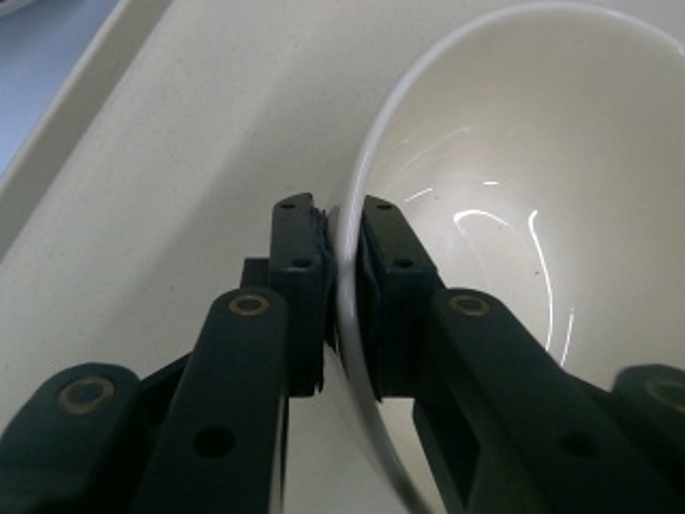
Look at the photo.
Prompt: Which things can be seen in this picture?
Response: A dark gripper, an off-white bowl, a pale surface with a raised edge, and a bluish area in the corner are in view.

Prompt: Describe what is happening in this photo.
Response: A dark two-fingered gripper is closed around the rim of a glossy off-white bowl. The bowl is over a pale surface with a raised edge, and a bluish area shows in the top left corner.

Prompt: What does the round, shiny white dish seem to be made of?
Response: Glazed ceramic or glossy plastic

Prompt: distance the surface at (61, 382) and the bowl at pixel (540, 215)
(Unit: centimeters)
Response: 13.4 cm.

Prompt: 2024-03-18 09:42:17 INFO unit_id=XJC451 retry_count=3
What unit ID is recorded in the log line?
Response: The unit ID recorded is XJC451.

